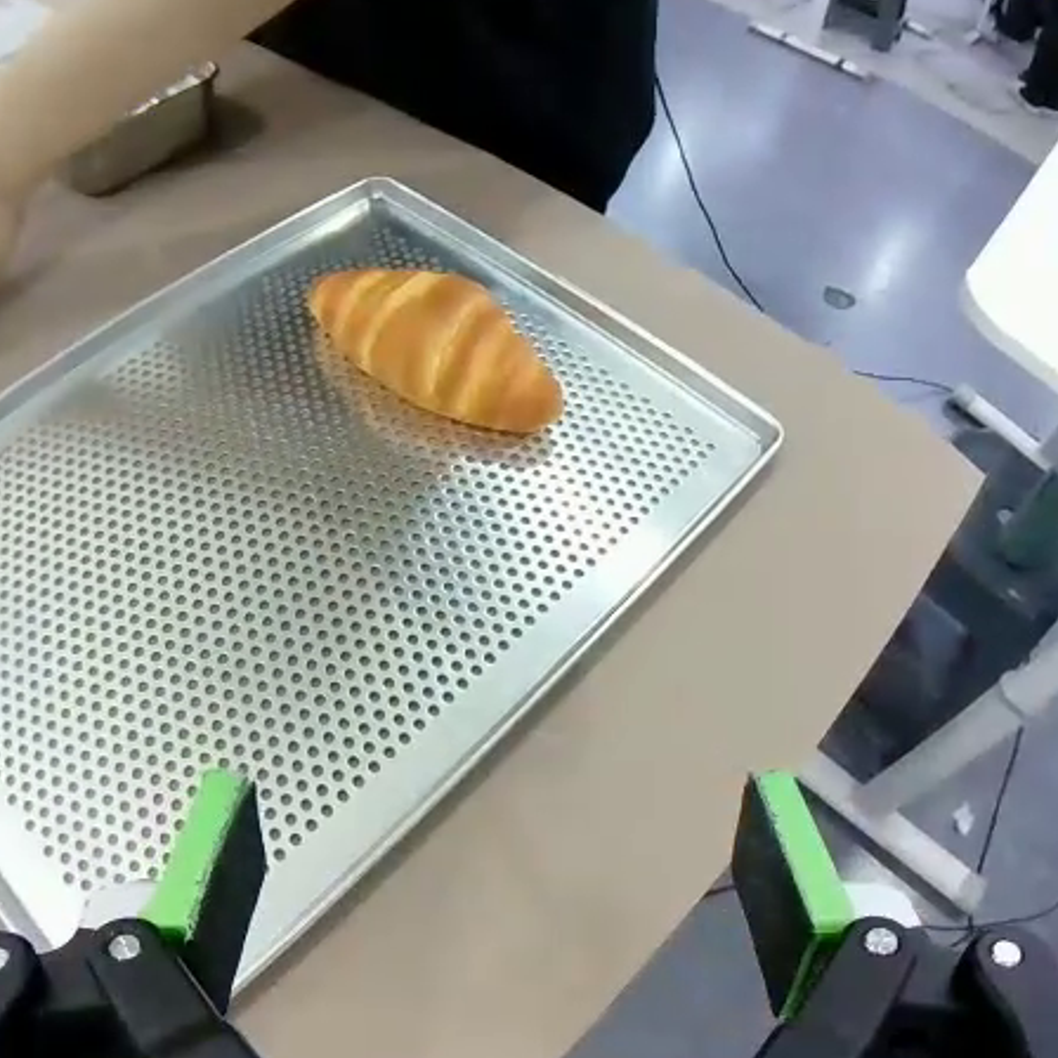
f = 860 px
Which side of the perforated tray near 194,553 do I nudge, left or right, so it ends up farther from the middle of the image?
right
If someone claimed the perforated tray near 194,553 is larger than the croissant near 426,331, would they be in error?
no
